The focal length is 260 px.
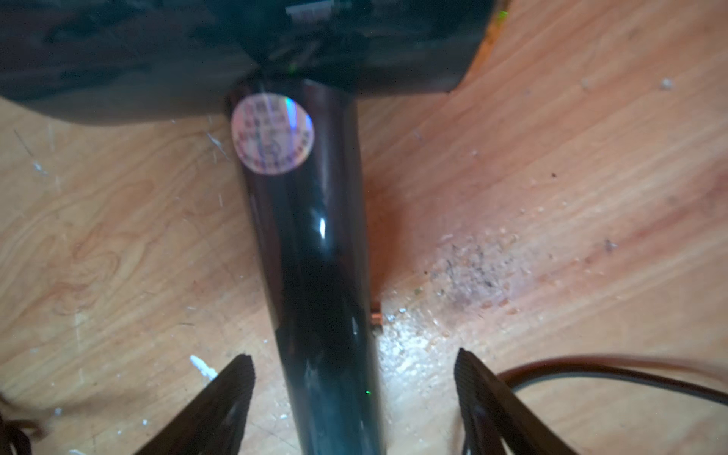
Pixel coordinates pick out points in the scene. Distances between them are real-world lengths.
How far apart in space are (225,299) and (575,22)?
17.3cm

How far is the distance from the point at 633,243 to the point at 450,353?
0.09 meters

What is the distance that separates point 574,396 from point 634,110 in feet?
0.39

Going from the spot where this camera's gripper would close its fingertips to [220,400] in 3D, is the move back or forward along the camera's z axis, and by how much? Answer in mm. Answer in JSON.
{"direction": "back", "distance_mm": 22}

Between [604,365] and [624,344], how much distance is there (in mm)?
12

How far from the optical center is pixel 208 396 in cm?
7.2

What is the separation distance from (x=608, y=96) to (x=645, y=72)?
0.046 ft

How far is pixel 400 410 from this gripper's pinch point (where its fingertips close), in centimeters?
5.1

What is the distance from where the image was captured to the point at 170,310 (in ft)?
0.40

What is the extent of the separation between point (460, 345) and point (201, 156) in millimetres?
137

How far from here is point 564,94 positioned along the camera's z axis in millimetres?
95

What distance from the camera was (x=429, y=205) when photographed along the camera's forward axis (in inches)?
4.15

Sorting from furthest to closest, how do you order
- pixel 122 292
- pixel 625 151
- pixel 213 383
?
pixel 122 292
pixel 625 151
pixel 213 383

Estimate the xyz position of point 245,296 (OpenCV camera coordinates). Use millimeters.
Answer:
(-51, 32, 117)

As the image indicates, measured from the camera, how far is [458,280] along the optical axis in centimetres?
11.1

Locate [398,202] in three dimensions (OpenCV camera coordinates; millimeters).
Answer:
(17, -7, 106)

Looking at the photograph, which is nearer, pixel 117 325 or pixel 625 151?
pixel 625 151

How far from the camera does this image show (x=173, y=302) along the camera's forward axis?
4.70 inches

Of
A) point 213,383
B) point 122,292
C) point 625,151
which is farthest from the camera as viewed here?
point 122,292

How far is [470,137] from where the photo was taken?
0.10 metres

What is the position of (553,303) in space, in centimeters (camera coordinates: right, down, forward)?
(8.6, 3.4, 11.1)

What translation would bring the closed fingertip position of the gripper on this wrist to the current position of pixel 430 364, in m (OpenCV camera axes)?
(0.034, 0.012, 0.024)

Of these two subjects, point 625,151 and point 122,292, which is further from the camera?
point 122,292

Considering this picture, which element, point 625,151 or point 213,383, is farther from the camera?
point 625,151

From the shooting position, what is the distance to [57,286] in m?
0.12

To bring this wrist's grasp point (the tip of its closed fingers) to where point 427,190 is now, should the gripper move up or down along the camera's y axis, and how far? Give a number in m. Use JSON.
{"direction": "up", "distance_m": 0.063}

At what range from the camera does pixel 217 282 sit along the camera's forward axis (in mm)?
116
